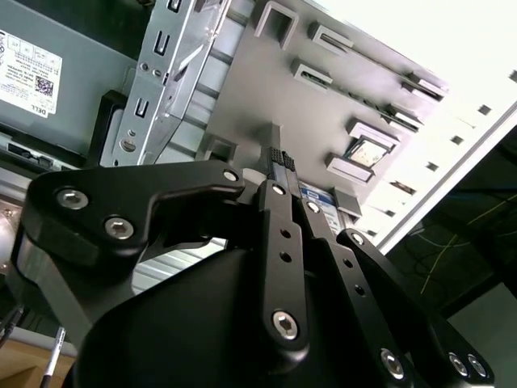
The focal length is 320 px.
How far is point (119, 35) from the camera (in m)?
0.20
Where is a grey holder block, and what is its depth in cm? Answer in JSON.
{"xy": [318, 80], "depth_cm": 31.5}
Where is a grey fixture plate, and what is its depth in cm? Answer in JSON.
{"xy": [261, 93], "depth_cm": 33.9}
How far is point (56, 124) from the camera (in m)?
0.20
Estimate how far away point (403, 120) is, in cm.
32.9
